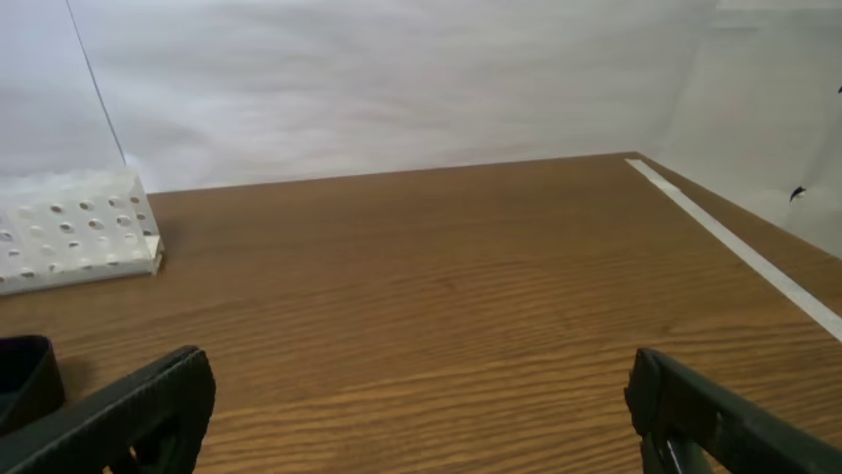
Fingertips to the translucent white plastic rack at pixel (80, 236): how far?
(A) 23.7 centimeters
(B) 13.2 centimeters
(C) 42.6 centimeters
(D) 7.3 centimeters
C

